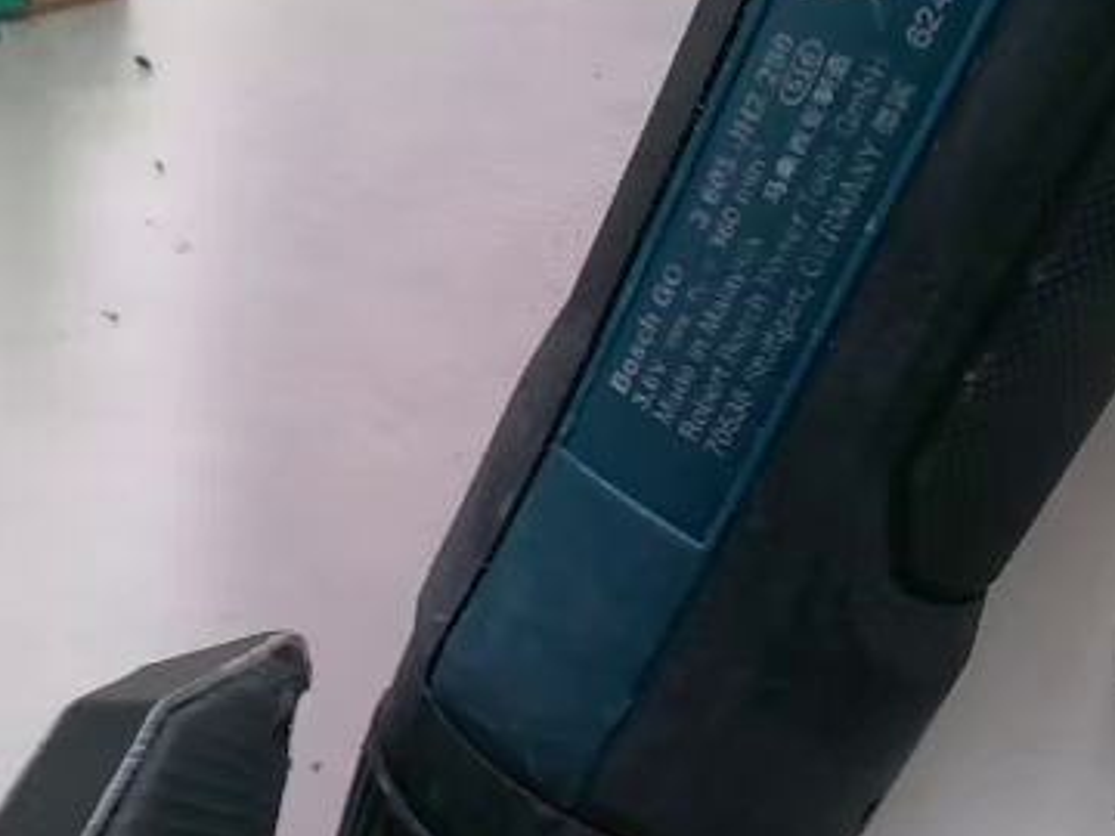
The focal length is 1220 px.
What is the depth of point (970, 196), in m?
0.07
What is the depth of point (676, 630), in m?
0.08
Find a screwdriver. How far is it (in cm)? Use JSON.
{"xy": [974, 91], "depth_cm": 6.7}
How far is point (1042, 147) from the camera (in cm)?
6.8
